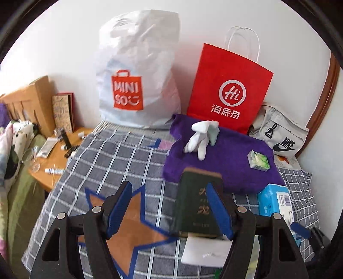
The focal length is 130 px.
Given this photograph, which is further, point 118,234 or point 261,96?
point 261,96

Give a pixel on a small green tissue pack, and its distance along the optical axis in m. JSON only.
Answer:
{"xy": [258, 160], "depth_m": 0.331}

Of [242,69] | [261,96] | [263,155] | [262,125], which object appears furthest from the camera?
[262,125]

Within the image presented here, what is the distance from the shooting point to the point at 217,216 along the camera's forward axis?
0.09 m

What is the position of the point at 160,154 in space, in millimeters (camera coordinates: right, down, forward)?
(-23, 14, 331)

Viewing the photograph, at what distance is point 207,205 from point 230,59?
348 millimetres

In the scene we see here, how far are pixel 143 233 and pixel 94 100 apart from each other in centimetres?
57.8

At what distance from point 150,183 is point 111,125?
22.5 cm

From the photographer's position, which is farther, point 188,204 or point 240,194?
point 240,194

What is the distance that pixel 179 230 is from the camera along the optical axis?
16.0cm

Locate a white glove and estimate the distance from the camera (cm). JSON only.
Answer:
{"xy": [202, 137], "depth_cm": 32.8}

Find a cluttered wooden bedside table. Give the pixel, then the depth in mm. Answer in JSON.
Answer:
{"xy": [56, 159], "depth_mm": 436}

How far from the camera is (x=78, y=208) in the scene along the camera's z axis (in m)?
0.19

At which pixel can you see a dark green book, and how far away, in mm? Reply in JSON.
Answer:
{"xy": [197, 206], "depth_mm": 188}

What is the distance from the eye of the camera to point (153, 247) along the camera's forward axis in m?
0.18

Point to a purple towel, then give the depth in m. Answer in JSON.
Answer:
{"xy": [225, 159], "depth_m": 0.351}

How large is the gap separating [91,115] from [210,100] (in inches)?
21.85

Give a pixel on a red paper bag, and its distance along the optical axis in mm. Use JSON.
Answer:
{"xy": [229, 90], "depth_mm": 322}

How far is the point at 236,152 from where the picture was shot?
0.38m

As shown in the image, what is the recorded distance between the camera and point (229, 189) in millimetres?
270

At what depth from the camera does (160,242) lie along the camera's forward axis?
0.621ft

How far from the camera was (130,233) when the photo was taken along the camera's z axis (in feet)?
0.62

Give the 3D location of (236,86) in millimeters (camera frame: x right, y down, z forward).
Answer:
(191, -178, 308)
